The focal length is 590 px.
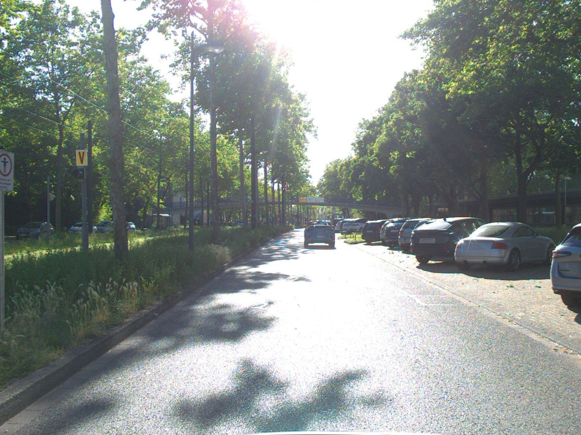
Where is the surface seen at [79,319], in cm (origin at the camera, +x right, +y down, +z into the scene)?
(-244, 113, 687)

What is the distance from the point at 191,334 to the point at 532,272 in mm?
11861

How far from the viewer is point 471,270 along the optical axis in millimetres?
17044

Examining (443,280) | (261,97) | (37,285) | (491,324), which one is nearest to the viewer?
(37,285)

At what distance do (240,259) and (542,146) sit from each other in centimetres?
2016

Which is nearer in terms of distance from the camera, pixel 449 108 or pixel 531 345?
pixel 531 345

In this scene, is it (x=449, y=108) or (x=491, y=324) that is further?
(x=449, y=108)

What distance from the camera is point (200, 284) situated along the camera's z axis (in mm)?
13031

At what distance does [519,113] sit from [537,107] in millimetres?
2273

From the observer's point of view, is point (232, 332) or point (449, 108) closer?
point (232, 332)

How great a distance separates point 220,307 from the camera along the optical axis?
10.5 meters

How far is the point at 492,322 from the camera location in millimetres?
9075

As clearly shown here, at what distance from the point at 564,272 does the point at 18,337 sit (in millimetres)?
7840

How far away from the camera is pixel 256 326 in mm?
8718

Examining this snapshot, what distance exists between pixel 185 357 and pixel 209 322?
2232 mm

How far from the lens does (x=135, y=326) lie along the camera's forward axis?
7975 millimetres

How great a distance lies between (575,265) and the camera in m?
9.08

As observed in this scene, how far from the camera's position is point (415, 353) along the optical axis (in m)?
6.78

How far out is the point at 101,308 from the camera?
7.68m

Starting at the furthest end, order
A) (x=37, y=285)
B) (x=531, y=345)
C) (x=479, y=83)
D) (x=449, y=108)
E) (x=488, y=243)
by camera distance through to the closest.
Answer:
(x=449, y=108) → (x=479, y=83) → (x=488, y=243) → (x=37, y=285) → (x=531, y=345)

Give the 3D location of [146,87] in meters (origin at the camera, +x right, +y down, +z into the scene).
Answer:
(-11.05, -9.50, 45.33)

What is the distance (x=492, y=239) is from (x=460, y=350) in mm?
10212

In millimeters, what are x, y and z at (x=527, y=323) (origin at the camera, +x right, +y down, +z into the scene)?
(3572, 1526, 8713)
